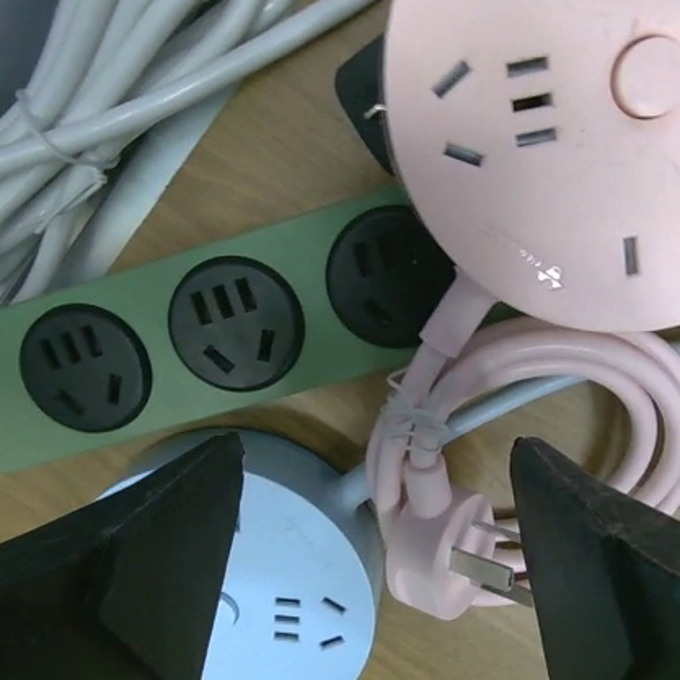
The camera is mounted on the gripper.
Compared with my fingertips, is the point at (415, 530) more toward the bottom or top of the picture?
bottom
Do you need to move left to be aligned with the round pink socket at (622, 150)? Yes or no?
no
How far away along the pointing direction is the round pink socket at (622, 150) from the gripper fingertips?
1.1 inches
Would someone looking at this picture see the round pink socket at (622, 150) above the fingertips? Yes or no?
yes
